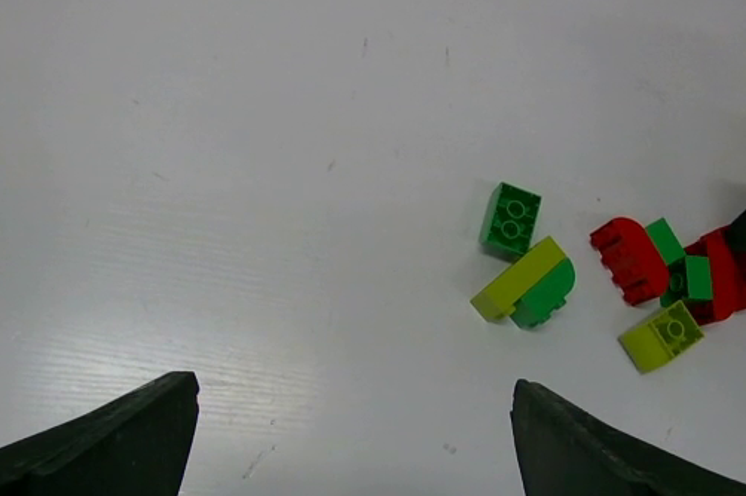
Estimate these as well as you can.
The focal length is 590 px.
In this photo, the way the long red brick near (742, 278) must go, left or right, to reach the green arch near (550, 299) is left.
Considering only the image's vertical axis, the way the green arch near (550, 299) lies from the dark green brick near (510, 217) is down.
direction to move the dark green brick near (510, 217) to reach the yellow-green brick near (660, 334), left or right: right
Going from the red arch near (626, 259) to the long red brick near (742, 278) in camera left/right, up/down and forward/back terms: 9 centimeters to the right, 1 centimeter down and 1 centimeter forward.
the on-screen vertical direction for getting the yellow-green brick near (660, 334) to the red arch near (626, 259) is up
